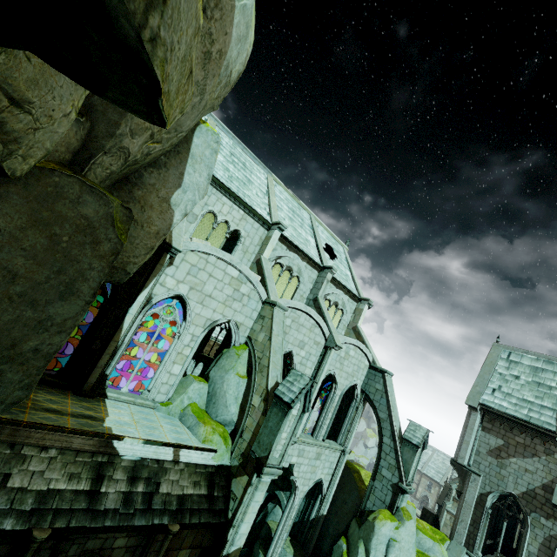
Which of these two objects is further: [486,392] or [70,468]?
[486,392]

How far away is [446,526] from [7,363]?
49.0 m

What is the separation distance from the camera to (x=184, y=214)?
27.0 ft

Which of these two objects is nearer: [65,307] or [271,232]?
[65,307]

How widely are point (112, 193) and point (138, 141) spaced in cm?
165

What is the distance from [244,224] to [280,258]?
3670 mm

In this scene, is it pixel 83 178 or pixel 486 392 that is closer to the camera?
pixel 83 178

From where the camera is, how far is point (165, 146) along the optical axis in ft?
21.9

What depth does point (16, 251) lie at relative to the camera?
3.84 meters

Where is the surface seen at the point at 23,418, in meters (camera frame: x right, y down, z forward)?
(-6.84, 3.75, 7.48)

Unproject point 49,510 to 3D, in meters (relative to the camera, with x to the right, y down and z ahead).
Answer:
(-5.78, 5.85, 7.02)

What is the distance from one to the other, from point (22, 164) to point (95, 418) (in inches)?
347

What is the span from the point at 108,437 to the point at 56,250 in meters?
7.10

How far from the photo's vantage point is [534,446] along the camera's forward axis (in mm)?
17438

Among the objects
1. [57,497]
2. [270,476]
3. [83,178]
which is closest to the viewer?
[83,178]

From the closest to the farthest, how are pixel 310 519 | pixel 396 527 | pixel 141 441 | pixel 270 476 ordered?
pixel 141 441 → pixel 270 476 → pixel 396 527 → pixel 310 519

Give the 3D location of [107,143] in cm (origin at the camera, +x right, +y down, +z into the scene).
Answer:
(-306, -242, 499)

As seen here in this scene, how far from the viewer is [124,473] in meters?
8.52

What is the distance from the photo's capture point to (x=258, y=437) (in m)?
10.7

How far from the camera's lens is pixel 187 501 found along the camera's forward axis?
943 centimetres

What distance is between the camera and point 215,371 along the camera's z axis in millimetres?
13266

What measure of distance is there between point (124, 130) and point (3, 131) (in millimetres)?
2760

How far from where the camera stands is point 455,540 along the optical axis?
57.9 ft
